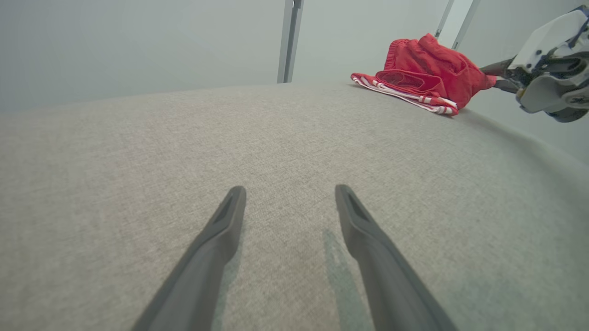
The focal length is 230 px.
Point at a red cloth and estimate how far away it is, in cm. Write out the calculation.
Pixel: (428, 70)
Edge pixels: (388, 50), (475, 93)
Span in pixels = √((475 - 388)² + (93 - 50)²) = 97 px
Actual span ≈ 16.3 cm
Depth = focal length · actual span / span in pixels = 230 · 16.3 / 97 = 38.6 cm
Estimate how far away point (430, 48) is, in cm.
35.8
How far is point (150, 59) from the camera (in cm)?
47.8
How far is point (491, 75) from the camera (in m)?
0.346
